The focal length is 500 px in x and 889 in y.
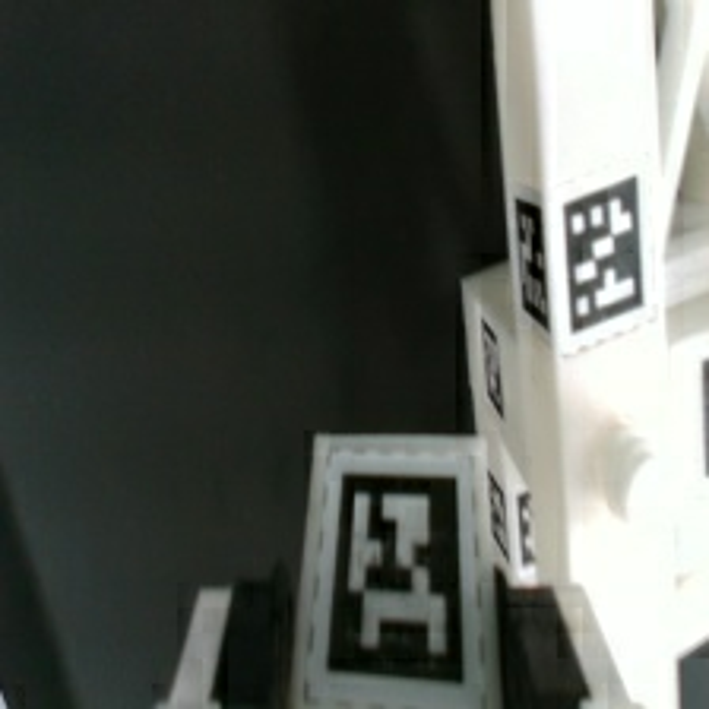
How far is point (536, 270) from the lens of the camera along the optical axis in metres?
0.14

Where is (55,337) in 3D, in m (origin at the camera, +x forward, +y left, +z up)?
(0.224, 0.135, 0.003)

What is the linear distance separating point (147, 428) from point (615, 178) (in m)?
0.20

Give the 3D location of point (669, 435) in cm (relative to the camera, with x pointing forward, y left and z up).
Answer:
(14.0, -8.6, -1.3)

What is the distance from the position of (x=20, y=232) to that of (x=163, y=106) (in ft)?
0.23

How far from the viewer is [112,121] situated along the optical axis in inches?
8.34

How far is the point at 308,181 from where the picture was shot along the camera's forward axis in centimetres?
22.0

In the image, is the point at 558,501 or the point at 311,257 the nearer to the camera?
the point at 558,501

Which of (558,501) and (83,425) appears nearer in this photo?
(558,501)

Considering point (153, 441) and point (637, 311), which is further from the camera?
point (153, 441)

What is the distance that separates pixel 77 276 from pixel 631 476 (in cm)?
21.7

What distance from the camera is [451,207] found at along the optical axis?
226 millimetres

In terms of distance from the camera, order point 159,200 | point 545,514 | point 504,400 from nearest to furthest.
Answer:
point 545,514, point 504,400, point 159,200

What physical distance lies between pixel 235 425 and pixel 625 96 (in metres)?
0.17

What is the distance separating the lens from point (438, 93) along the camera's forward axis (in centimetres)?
21.8

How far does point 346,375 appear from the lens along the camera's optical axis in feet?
0.77

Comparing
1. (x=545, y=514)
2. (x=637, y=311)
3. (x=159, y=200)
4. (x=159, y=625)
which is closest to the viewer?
(x=637, y=311)

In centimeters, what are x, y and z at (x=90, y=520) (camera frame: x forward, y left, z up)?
(23.8, 12.7, -4.6)

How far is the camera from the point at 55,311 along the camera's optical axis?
22.2 cm

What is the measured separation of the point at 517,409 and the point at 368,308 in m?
0.08

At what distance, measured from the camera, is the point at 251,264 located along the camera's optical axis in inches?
8.82

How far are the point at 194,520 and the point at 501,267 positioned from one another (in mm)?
159

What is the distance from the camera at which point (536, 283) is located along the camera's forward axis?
5.46 inches
